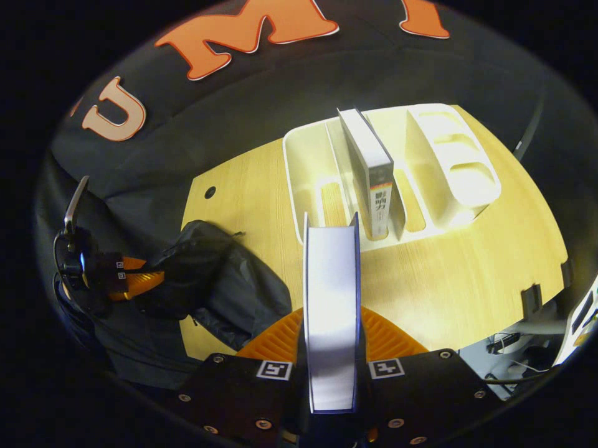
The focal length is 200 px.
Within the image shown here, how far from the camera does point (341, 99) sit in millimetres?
459

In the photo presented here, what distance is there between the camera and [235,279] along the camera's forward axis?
418 millimetres

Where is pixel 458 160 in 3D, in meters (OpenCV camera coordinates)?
(0.245, -0.118, 0.227)

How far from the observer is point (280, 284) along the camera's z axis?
0.409 meters

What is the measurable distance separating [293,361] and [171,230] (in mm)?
861

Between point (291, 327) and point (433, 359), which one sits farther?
point (291, 327)

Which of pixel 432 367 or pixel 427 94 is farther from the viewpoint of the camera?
pixel 427 94

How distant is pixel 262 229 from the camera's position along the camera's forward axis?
50.7 centimetres

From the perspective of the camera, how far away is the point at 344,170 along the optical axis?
1.465 feet

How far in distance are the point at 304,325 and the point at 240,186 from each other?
0.579m

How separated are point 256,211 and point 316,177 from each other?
0.638 feet

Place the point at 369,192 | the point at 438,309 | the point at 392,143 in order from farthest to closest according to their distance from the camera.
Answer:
1. the point at 392,143
2. the point at 438,309
3. the point at 369,192

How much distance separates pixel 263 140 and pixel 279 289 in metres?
0.531

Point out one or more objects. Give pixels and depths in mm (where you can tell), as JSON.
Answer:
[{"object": "bookshelf", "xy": [449, 168], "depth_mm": 228}, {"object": "schoolbag", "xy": [231, 280]}]

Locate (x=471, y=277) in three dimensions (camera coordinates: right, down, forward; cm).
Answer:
(32.1, 11.5, 25.9)

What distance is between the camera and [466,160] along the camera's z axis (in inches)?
8.66

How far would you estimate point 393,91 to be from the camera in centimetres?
41.0

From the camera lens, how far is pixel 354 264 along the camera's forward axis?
0.125 metres
